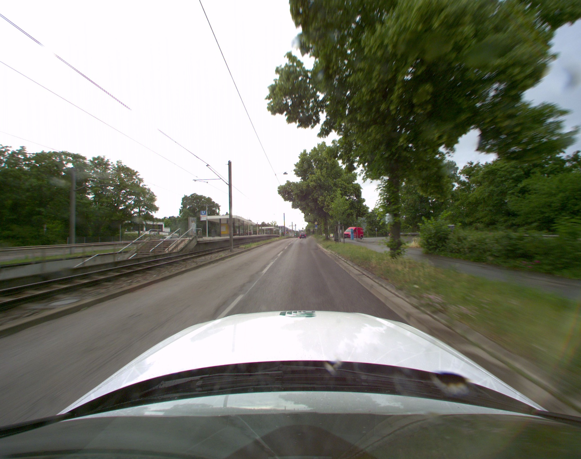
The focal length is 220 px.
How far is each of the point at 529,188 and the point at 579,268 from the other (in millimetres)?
20248

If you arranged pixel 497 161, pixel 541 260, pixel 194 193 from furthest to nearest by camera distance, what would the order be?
pixel 194 193 > pixel 541 260 > pixel 497 161

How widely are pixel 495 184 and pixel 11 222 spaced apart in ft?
190

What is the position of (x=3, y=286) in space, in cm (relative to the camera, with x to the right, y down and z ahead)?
(-845, 167, 631)

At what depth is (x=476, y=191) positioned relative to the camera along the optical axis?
29482mm

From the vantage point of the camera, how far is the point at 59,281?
705 cm

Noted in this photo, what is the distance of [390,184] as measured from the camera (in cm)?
794

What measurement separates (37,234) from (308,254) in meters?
36.2

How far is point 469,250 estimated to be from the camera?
9.87m

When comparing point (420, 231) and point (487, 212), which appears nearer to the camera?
point (420, 231)

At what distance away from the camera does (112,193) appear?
35.0 m

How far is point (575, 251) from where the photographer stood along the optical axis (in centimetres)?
600

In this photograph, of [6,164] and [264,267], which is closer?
[264,267]

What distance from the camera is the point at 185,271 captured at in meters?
8.68

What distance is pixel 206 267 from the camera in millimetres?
9880

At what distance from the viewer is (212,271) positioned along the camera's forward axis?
898 cm

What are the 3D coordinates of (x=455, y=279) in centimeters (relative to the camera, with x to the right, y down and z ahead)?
(404, 127, 547)

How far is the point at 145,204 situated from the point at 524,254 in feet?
151

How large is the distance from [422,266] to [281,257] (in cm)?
783

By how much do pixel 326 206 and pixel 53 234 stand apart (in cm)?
3694

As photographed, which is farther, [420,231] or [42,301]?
[420,231]

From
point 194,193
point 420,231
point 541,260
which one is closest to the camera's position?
point 541,260

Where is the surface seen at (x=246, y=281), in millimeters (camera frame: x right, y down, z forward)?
(-1540, 1679, 6963)
